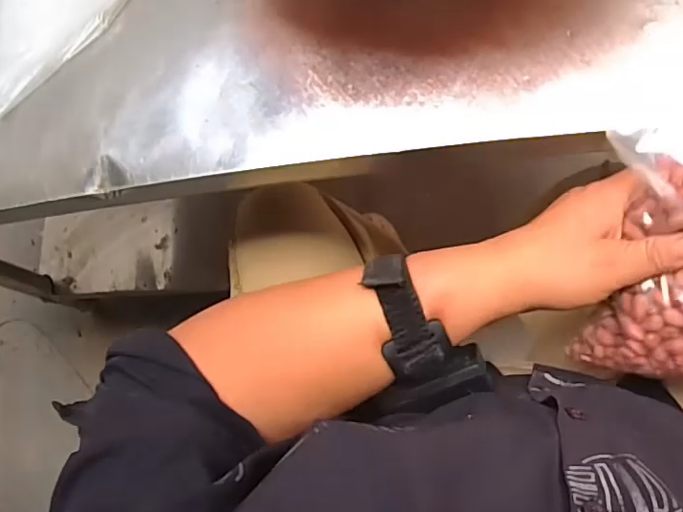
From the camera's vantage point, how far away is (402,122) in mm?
363

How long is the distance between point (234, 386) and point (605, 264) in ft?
0.67

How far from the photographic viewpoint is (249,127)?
38.8cm

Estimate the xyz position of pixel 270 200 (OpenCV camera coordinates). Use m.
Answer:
(-0.071, -0.052, 0.572)

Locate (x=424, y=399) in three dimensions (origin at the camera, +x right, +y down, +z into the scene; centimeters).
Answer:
(4.7, 8.6, 34.3)

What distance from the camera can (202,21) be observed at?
0.43 m

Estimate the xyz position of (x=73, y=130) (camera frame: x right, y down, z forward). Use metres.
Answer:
(-0.221, -0.089, 0.424)

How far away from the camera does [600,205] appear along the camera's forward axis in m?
0.29

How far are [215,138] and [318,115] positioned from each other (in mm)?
75

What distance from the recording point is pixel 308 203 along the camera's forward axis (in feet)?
1.85

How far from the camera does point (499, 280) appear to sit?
298 mm

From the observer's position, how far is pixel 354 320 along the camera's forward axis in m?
0.30

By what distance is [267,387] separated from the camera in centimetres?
29.1

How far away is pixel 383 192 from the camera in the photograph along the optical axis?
3.471 ft
